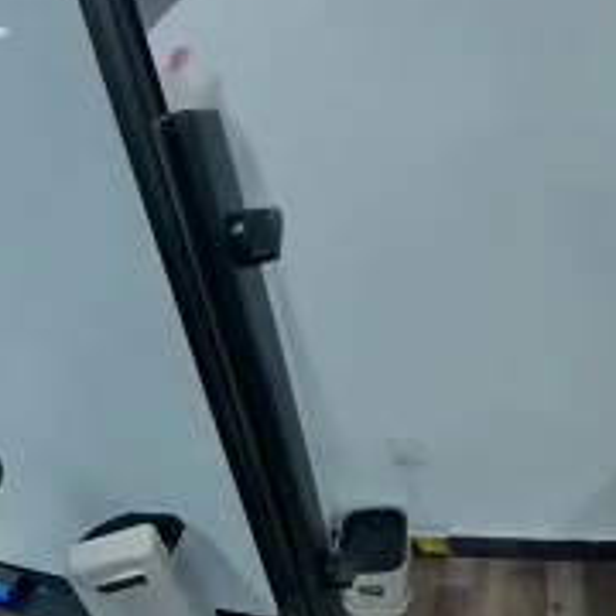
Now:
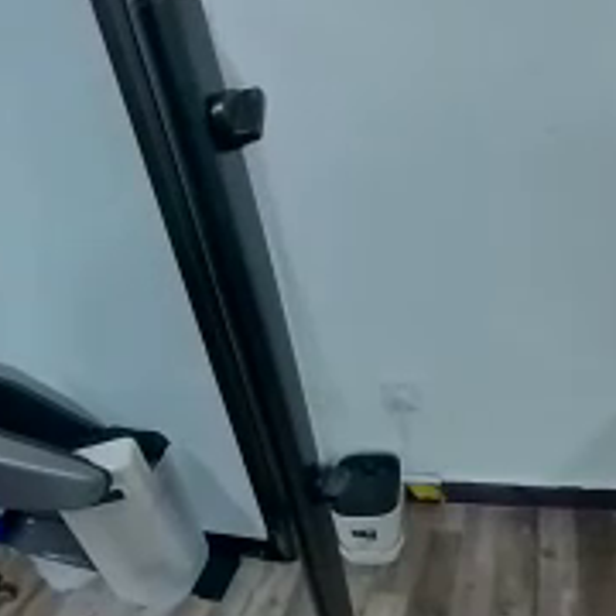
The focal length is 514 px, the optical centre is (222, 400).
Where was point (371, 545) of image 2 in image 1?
[378, 602]
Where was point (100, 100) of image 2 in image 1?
[124, 211]
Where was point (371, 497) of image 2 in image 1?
[377, 553]
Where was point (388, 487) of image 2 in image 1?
[394, 542]
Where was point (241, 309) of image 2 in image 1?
[257, 413]
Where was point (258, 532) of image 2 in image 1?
[270, 610]
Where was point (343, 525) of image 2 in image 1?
[351, 586]
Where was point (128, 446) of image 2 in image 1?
[147, 532]
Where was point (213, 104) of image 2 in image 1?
[233, 223]
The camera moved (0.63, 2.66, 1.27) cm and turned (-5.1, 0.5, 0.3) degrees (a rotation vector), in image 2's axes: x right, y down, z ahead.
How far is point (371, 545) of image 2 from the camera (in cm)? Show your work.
Same point in image 1: (378, 602)
Lens distortion: too large to triangulate
Depth by eye ~ 123.1 cm
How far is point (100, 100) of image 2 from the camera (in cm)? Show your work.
Same point in image 1: (124, 211)
Lens distortion: too large to triangulate
Depth by eye ~ 21.4 cm
